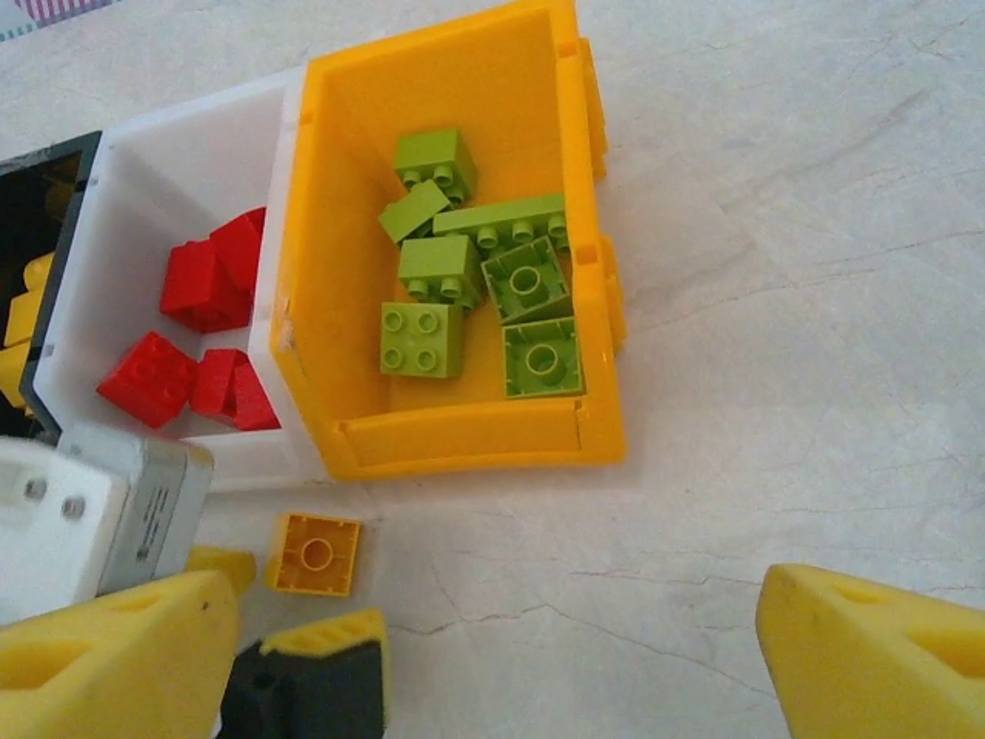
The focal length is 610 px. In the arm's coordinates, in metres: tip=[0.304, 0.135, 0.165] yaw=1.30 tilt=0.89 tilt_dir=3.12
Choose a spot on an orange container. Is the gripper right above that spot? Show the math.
Orange container: at (477, 431)
Where the gripper would land: (617, 612)
Error right in the picture ~ -0.040 m
Error up in the picture ~ 0.062 m
Picture right, in the arm's axes = (cos(yaw), sin(yaw)) = (cos(1.30), sin(1.30)) = (0.267, 0.964)
Picture up, in the arm's axes = (-sin(yaw), cos(yaw)) = (-0.964, 0.267)
Move = error right * picture right + error up * picture up = -0.040 * (0.267, 0.964) + 0.062 * (-0.964, 0.267) = (-0.070, -0.022) m
Goal = tip + move = (0.304, 0.135) + (-0.070, -0.022) = (0.234, 0.113) m
Length of the move = sqrt((-0.070)**2 + (-0.022)**2) = 0.073 m
Lined up (within 0.02 m)? 0.073 >= 0.02, so no
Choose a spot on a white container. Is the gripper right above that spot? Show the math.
White container: at (185, 154)
Where the gripper would land: (617, 612)
Error right in the picture ~ -0.182 m
Error up in the picture ~ 0.211 m
Picture right, in the arm's axes = (cos(yaw), sin(yaw)) = (cos(1.30), sin(1.30)) = (0.267, 0.964)
Picture up, in the arm's axes = (-sin(yaw), cos(yaw)) = (-0.964, 0.267)
Move = error right * picture right + error up * picture up = -0.182 * (0.267, 0.964) + 0.211 * (-0.964, 0.267) = (-0.252, -0.119) m
Goal = tip + move = (0.304, 0.135) + (-0.252, -0.119) = (0.052, 0.016) m
Length of the move = sqrt((-0.252)**2 + (-0.119)**2) = 0.279 m
Lined up (within 0.02 m)? 0.279 >= 0.02, so no
